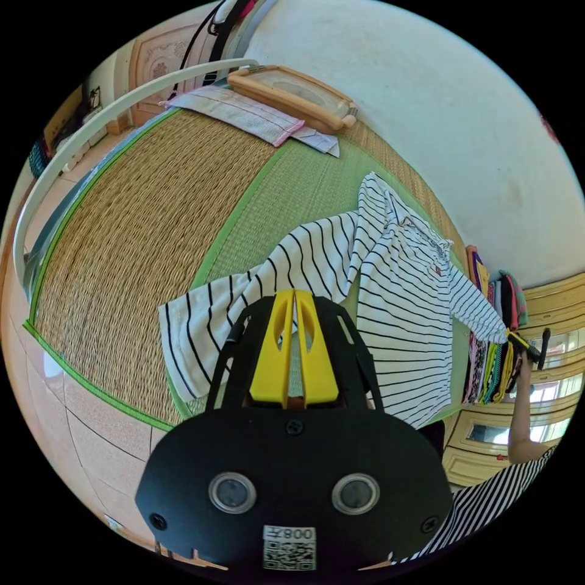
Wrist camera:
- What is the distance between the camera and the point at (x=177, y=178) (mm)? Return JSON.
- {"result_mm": 235}
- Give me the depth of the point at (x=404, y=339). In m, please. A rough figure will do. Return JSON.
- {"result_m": 0.41}
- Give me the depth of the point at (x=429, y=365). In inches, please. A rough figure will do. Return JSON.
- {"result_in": 19}
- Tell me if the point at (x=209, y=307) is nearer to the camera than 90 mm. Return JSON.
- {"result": false}
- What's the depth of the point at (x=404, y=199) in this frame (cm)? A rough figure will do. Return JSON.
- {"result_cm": 56}
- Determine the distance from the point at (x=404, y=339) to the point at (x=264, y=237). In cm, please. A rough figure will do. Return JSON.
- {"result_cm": 43}
